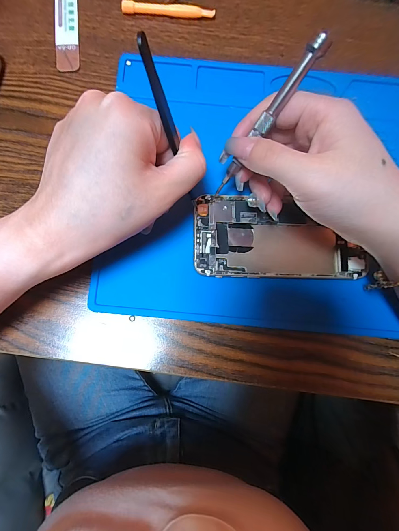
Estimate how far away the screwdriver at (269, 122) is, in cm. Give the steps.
Edge pixels: (328, 32), (216, 191)
Actual size across the line of sight ≈ 12.9 cm
Apparent size = sqrt((328 - 216)^2 + (191 - 32)^2) = 194 px
Focal length ≈ 270 px
Distance = focal length * actual size / apparent size = 270 * 12.9 / 194 = 18.0 cm
